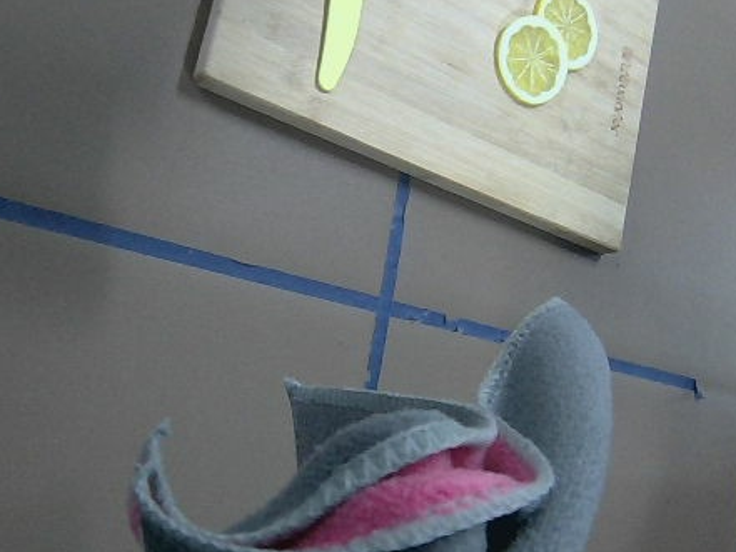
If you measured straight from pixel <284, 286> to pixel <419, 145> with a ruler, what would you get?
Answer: Estimated: 4.9 in.
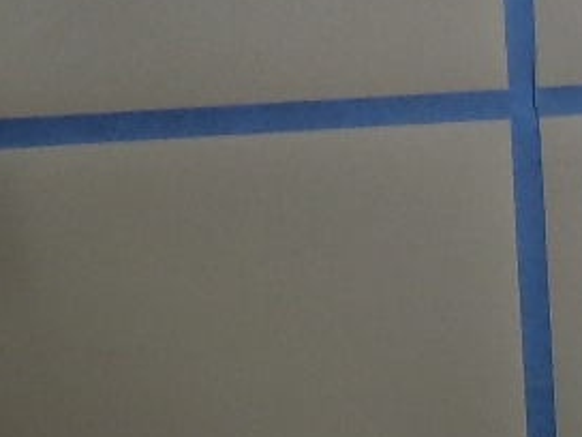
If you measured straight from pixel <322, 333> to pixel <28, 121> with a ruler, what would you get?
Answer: Estimated: 4.7 in.
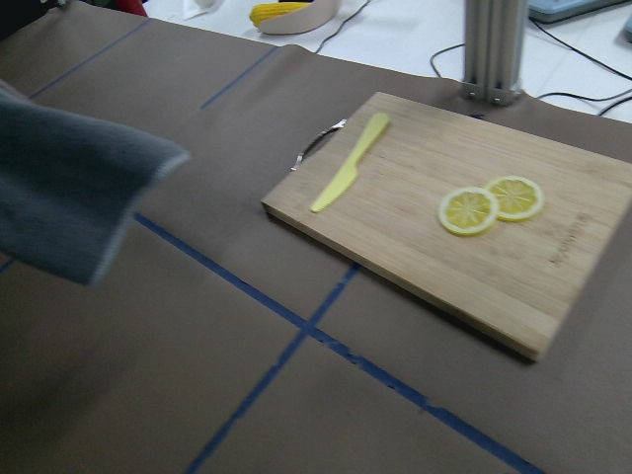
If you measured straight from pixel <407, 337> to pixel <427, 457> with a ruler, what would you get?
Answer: Estimated: 4.0 in.
